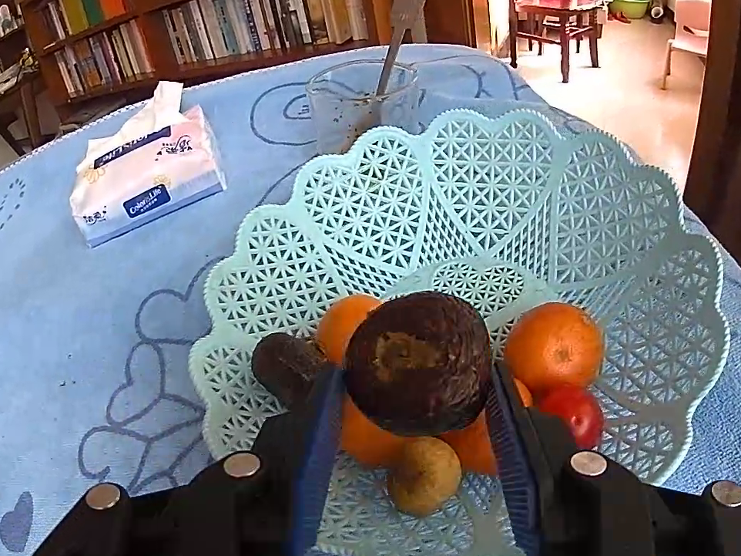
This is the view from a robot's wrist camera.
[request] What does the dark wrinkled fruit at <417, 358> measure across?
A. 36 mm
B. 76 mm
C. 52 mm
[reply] A
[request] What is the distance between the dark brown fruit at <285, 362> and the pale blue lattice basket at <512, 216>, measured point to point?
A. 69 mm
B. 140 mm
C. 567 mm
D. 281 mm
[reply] B
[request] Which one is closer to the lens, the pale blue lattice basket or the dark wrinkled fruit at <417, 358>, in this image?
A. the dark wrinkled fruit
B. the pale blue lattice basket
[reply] A
